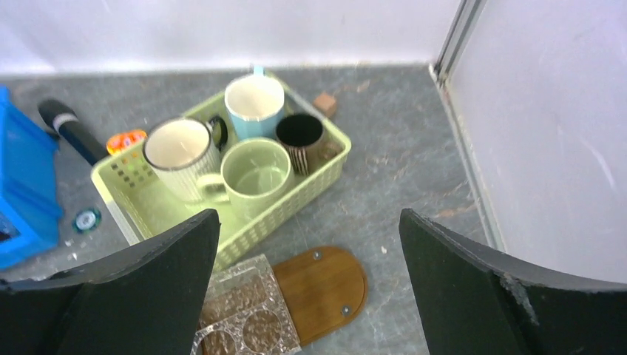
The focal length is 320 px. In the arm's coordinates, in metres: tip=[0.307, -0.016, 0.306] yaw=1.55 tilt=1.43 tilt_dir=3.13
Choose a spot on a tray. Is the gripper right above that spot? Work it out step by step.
Tray: pixel (325, 285)
Where the gripper would land: (314, 310)
Error right in the picture ~ 0.013 m
Error up in the picture ~ 0.030 m
Picture right, in the arm's axes = (cos(yaw), sin(yaw)) = (cos(1.55), sin(1.55)) = (0.021, 1.000)
Picture up, in the arm's axes = (-sin(yaw), cos(yaw)) = (-1.000, 0.021)
Move = error right * picture right + error up * picture up = 0.013 * (0.021, 1.000) + 0.030 * (-1.000, 0.021) = (-0.030, 0.014) m
New position = tip + move = (0.307, -0.016) + (-0.030, 0.014) = (0.277, -0.002) m
Length of the move = sqrt((-0.030)**2 + 0.014**2) = 0.033 m
Lined up (within 0.02 m)? 0.033 >= 0.02, so no
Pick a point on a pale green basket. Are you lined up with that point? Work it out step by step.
Pale green basket: pixel (325, 166)
Where the gripper would land: (314, 310)
Error right in the picture ~ 0.016 m
Error up in the picture ~ 0.167 m
Picture right, in the arm's axes = (cos(yaw), sin(yaw)) = (cos(1.55), sin(1.55)) = (0.021, 1.000)
Picture up, in the arm's axes = (-sin(yaw), cos(yaw)) = (-1.000, 0.021)
Move = error right * picture right + error up * picture up = 0.016 * (0.021, 1.000) + 0.167 * (-1.000, 0.021) = (-0.167, 0.020) m
New position = tip + move = (0.307, -0.016) + (-0.167, 0.020) = (0.140, 0.004) m
Length of the move = sqrt((-0.167)**2 + 0.020**2) = 0.168 m
Lined up (within 0.02 m)? 0.168 >= 0.02, so no
